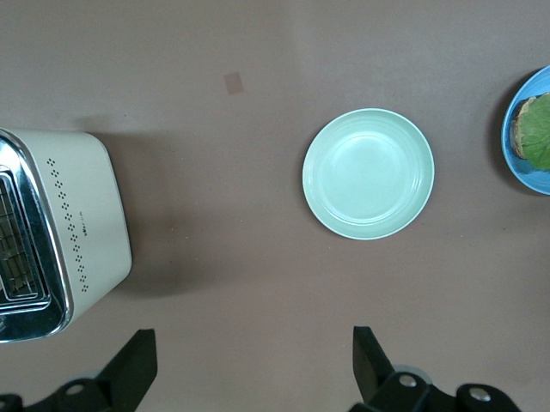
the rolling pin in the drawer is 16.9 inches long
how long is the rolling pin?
16.9 inches
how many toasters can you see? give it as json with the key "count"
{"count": 1}
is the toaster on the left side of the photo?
yes, on the left
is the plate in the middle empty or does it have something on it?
it's empty
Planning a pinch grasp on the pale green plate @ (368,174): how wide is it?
20.2 centimeters
